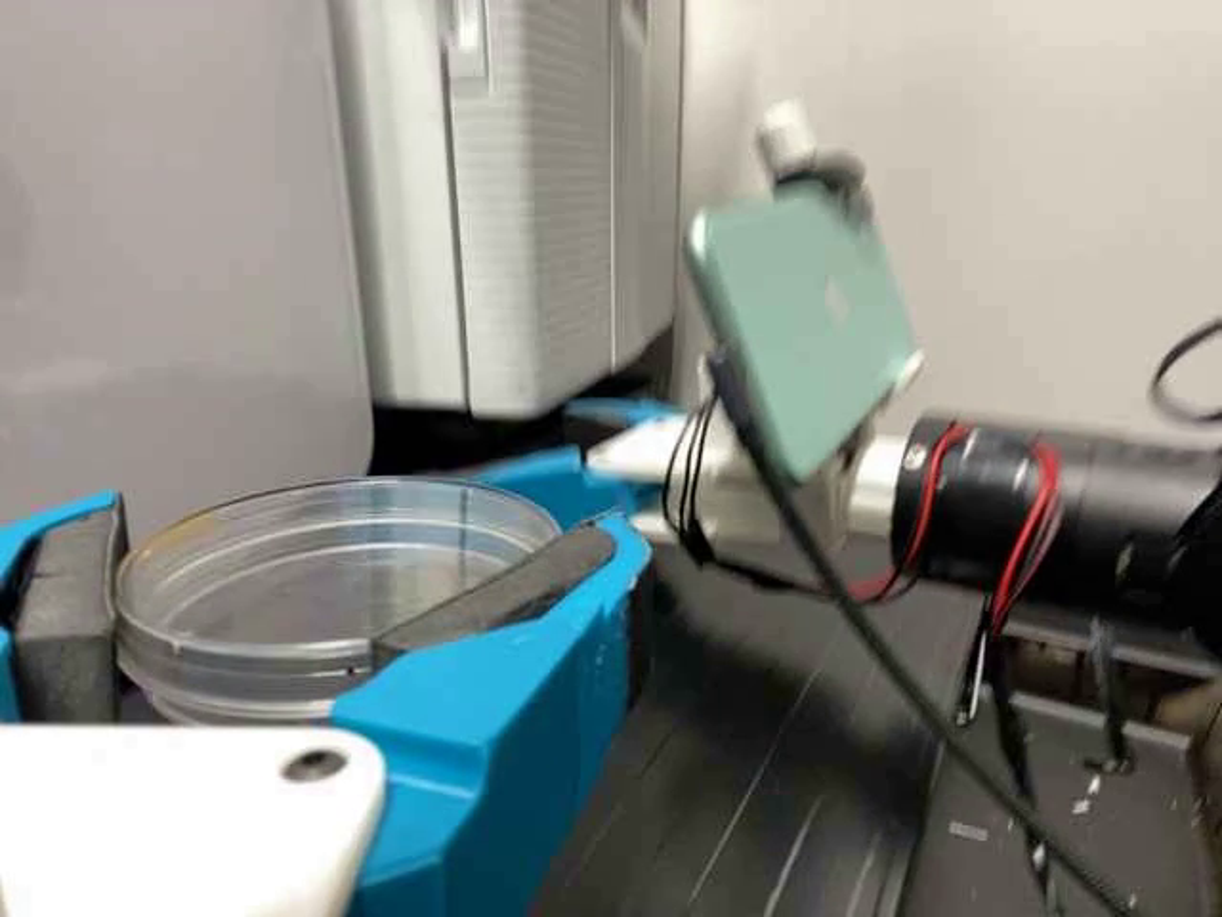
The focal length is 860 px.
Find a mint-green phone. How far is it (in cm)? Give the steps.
Pixel: (795, 285)
Opposite edges: (758, 201), (860, 423)
Size in the image = sqrt((860 - 758)^2 + (423 - 201)^2) = 244 px
Physical size ≈ 7.5 cm
Distance from the camera = focal length * physical size / size in the image = 860 * 7.5 / 244 = 26.4 cm
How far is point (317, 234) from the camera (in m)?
0.419
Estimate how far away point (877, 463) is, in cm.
28.7
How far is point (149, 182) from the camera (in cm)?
32.7
